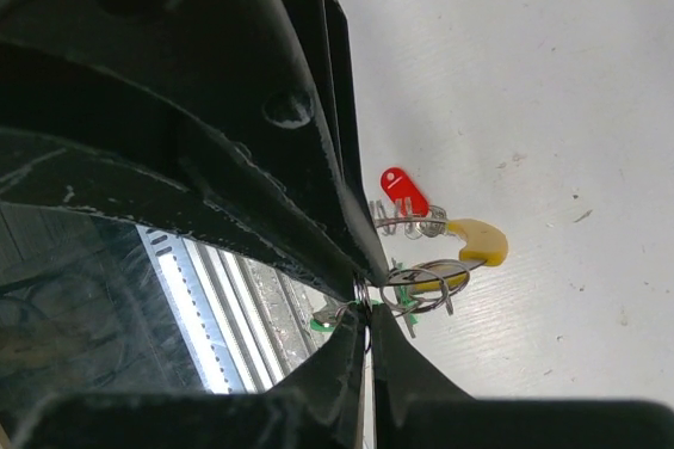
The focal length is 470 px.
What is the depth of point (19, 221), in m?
1.292
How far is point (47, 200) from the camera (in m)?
0.075
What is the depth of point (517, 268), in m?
0.369
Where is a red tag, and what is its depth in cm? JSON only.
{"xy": [397, 184], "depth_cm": 37.1}
